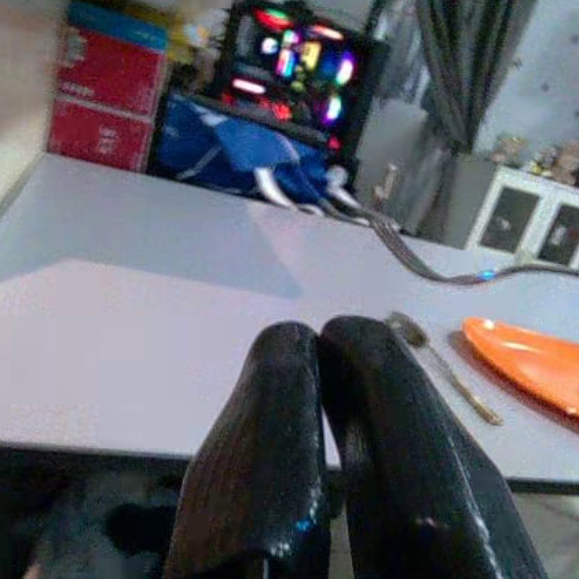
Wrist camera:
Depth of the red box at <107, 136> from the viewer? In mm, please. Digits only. 898
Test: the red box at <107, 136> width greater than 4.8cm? yes
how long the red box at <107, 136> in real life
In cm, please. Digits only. 15.2
